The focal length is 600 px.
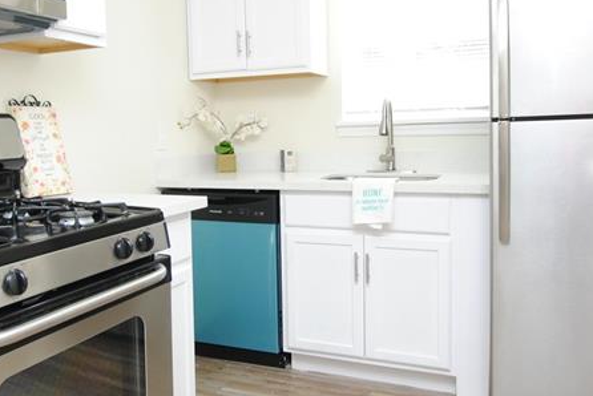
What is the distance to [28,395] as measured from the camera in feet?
4.21

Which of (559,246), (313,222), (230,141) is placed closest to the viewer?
(559,246)

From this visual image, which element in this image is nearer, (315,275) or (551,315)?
(551,315)

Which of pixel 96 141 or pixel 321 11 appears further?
pixel 321 11

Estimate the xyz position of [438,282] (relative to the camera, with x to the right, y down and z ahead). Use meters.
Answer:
(0.58, 0.35, 2.66)

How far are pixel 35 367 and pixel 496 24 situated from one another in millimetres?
1980

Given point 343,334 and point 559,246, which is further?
point 343,334

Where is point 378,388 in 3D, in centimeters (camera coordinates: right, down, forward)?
(35, 85, 281)

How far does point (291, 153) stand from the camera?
11.3ft

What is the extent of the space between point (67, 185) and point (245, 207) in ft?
3.05

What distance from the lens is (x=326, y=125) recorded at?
344 cm

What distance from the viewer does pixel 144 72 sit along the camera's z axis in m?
2.91

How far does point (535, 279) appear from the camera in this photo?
7.86 ft

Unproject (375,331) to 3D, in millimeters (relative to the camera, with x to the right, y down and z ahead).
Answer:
(333, 589, 2762)

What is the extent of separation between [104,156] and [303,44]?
1.20 meters

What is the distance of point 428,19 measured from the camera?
3.29m

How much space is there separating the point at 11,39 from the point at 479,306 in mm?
2070

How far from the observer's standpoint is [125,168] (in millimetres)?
2761

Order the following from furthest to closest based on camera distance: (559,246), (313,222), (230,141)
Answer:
(230,141) > (313,222) > (559,246)

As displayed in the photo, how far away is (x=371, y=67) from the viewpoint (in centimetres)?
340

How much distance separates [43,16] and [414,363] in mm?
2054

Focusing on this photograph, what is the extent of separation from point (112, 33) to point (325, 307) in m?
1.61

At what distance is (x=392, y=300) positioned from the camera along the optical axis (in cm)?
272
